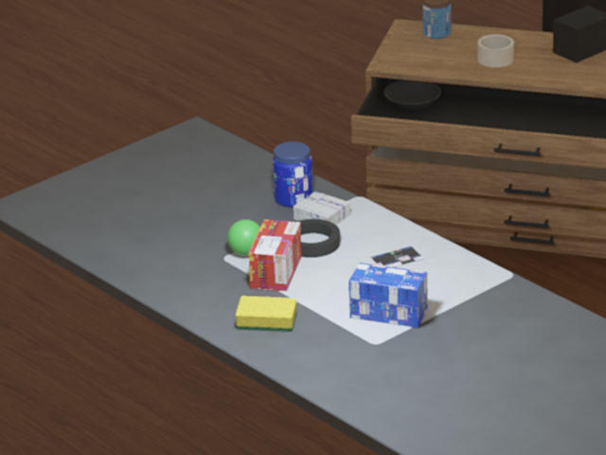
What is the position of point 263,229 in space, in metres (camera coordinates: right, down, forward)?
(-0.072, 0.004, 4.542)

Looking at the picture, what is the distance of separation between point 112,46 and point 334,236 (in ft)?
9.922

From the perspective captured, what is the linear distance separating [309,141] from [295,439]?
4.815 feet

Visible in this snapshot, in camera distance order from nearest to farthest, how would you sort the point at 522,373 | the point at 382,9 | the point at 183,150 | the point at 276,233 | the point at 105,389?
the point at 522,373 → the point at 276,233 → the point at 183,150 → the point at 105,389 → the point at 382,9

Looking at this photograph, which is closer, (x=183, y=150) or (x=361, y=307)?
(x=361, y=307)

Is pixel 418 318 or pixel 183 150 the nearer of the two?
pixel 418 318

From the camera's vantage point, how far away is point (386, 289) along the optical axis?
4.352 metres

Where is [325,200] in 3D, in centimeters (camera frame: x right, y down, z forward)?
(4.2, -5.1, 472.7)

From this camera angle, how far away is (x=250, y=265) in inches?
176.50

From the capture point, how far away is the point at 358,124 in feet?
19.927

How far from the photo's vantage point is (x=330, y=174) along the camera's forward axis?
676.2cm

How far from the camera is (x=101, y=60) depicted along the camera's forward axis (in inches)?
292.89

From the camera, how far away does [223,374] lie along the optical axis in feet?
19.366

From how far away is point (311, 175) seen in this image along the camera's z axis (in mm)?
4757

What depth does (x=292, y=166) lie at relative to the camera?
472.2 cm

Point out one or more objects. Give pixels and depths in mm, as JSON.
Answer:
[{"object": "card", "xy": [398, 257], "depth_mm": 4587}]

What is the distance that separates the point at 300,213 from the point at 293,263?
0.205 metres

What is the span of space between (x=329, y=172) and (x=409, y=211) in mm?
514
